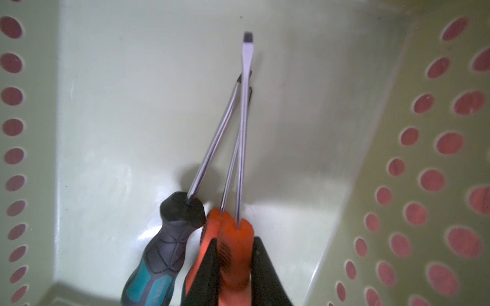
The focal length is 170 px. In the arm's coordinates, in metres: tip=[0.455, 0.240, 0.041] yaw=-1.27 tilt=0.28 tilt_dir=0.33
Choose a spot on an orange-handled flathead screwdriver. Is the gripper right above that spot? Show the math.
Orange-handled flathead screwdriver: pixel (235, 254)
Spot straight below the gripper: (239, 249)
Error right in the picture ≈ -0.002 m
Error up in the picture ≈ 0.011 m (measured parallel to the ground, though from here the point appears below the landing spot)
Picture right, in the arm's axes = (cos(yaw), sin(yaw)) = (cos(-1.27), sin(-1.27)) = (0.296, -0.955)
Picture up, in the arm's axes = (-sin(yaw), cos(yaw)) = (0.955, 0.296)
Move = error right × picture right + error up × picture up = -0.002 × (0.296, -0.955) + 0.011 × (0.955, 0.296) = (0.010, 0.005) m
Goal = tip + move = (0.455, 0.240) + (0.010, 0.005) = (0.465, 0.245) m
Distance to move = √(0.010² + 0.005²) = 0.011 m
Lined up (within 0.02 m)? 0.011 < 0.02, so yes
